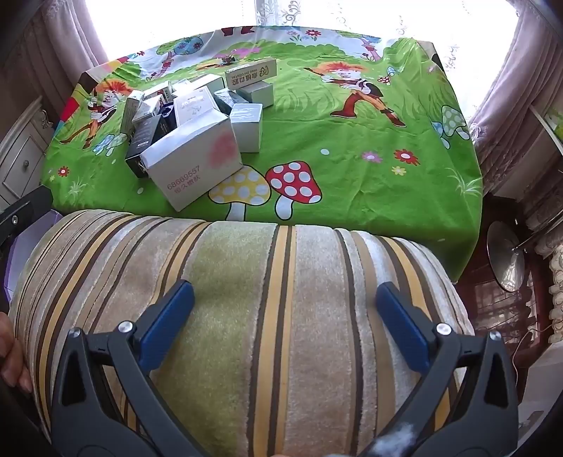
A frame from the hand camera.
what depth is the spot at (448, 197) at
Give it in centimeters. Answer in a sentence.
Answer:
The z-distance from the camera to the spot at (448, 197) is 20.0 cm.
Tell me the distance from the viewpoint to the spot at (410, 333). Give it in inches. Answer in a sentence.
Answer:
Measured from the camera, the spot at (410, 333) is 2.6 in away.
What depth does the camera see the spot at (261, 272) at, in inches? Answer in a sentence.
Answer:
Looking through the camera, the spot at (261, 272) is about 4.5 in away.
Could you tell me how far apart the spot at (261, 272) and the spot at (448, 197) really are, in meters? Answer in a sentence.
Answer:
From the spot at (261, 272) to the spot at (448, 197) it is 0.228 m.
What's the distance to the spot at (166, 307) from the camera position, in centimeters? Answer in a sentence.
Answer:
From where the picture was taken, the spot at (166, 307) is about 7.9 cm away.
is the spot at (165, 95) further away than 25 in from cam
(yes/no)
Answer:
No
